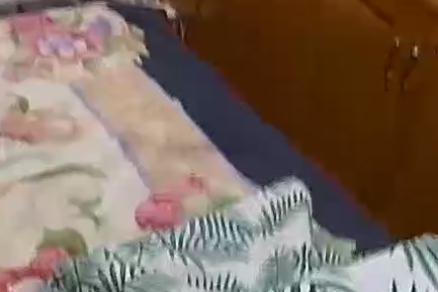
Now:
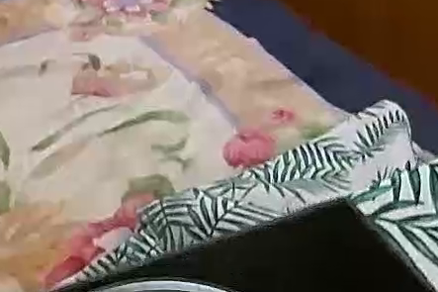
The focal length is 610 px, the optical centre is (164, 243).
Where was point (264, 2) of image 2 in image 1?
[191, 61]
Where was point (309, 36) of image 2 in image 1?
[230, 103]
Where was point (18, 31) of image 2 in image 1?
out of view
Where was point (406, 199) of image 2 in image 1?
out of view
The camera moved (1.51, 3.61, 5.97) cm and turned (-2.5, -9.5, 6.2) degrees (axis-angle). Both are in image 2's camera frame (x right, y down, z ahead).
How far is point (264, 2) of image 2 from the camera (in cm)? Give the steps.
In image 1: (191, 61)
Lens distortion: too large to triangulate
Depth by eye ~ 116.3 cm
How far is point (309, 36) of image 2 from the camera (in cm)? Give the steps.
In image 1: (230, 103)
Lens distortion: too large to triangulate
Depth by eye ~ 104.6 cm
